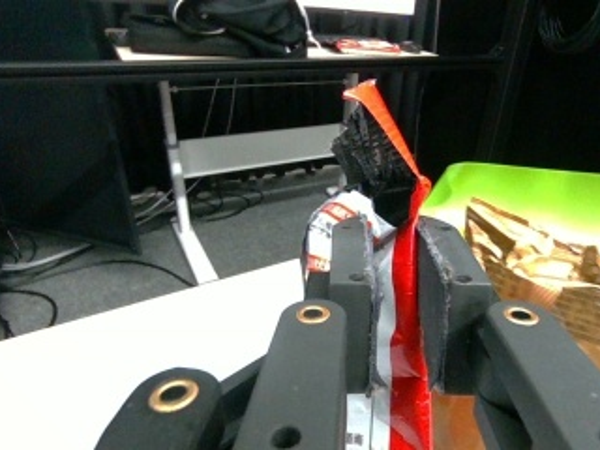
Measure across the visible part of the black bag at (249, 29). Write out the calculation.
Actual size ≈ 30.8 cm
Edges: (182, 29), (306, 29)
Apparent size = 306 − 182 = 124 px
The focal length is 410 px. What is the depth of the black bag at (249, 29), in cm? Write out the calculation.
Distance = focal length × actual size / apparent size = 410 × 30.8 / 124 = 101.8 cm
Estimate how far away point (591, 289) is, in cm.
16.5
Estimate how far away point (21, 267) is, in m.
1.39
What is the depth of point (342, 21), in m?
1.62
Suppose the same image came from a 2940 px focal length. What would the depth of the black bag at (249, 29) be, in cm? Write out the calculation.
Distance = focal length × actual size / apparent size = 2940 × 30.8 / 124 = 730.3 cm
